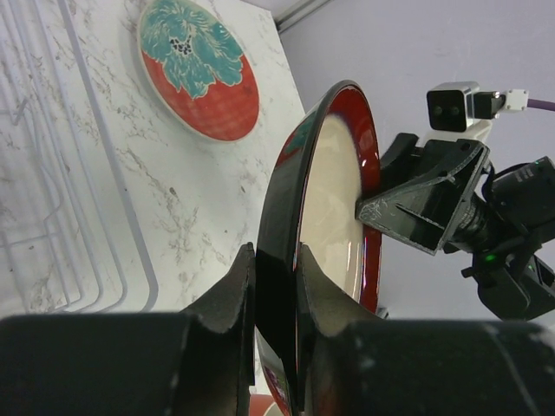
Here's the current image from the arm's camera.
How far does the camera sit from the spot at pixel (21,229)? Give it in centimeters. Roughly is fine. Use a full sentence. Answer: The camera depth at the spot at pixel (21,229) is 29 cm.
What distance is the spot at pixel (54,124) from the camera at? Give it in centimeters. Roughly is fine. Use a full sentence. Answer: Looking through the camera, the spot at pixel (54,124) is about 33 cm away.
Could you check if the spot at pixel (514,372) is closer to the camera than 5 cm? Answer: Yep
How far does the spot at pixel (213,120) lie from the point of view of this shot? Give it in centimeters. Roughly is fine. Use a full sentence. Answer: The spot at pixel (213,120) sits 49 cm from the camera.
